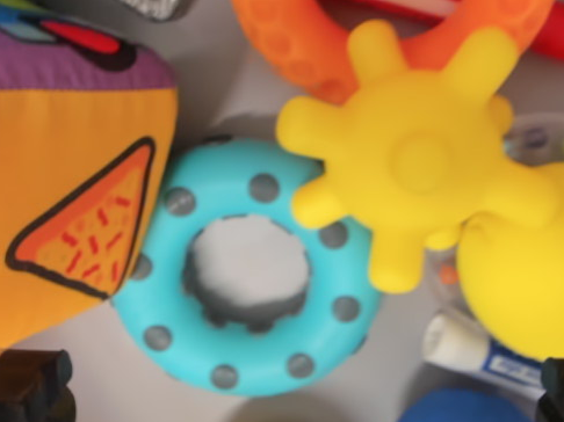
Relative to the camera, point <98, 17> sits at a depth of 19.6 cm.
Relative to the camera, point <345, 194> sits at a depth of 16.4 cm.
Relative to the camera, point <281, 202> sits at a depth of 19.4 cm.
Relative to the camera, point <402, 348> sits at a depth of 23.1 cm.
